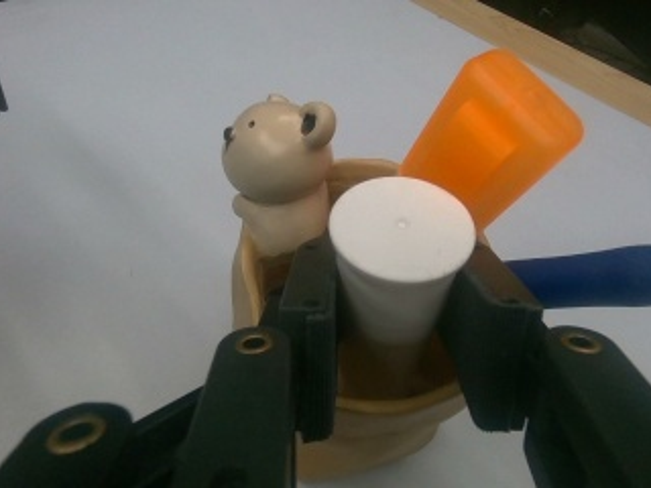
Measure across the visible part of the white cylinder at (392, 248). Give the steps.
Real size ≈ 2.9 cm
Opposite edges: (356, 316), (427, 183)
Apparent size = √((427 - 356)² + (316 - 183)²) = 151 px
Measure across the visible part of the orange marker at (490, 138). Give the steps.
Real size ≈ 2.4 cm
Opposite edges: (445, 189), (541, 81)
Apparent size = √((541 - 445)² + (189 - 81)²) = 144 px
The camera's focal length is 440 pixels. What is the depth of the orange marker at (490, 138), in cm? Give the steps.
Depth = focal length × real size / apparent size = 440 × 2.4 / 144 = 7.3 cm
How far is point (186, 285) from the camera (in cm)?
19.3
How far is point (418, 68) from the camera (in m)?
0.323
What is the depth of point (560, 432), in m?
0.063
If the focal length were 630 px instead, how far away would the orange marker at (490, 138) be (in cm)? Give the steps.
Depth = focal length × real size / apparent size = 630 × 2.4 / 144 = 10.5 cm
